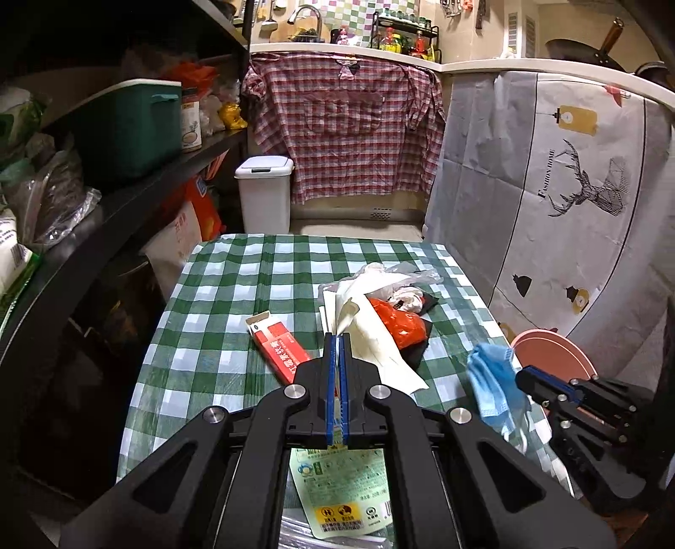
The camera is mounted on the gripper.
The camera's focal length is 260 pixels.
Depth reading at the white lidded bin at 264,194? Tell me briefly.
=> 0.837 meters from the camera.
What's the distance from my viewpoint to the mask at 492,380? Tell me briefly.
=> I'd estimate 0.191 meters.
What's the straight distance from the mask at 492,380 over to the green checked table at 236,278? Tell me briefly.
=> Estimated: 0.357 meters.
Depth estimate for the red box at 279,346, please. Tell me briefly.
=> I'd estimate 0.257 meters.
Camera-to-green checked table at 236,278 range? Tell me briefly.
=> Its depth is about 0.374 meters.
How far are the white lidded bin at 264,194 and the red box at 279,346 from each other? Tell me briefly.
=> I'd say 0.704 meters.
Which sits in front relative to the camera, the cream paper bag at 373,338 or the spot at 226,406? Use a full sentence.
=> It looks like the cream paper bag at 373,338 is nearer.
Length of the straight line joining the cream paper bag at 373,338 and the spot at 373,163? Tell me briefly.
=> It's about 1.030 meters.
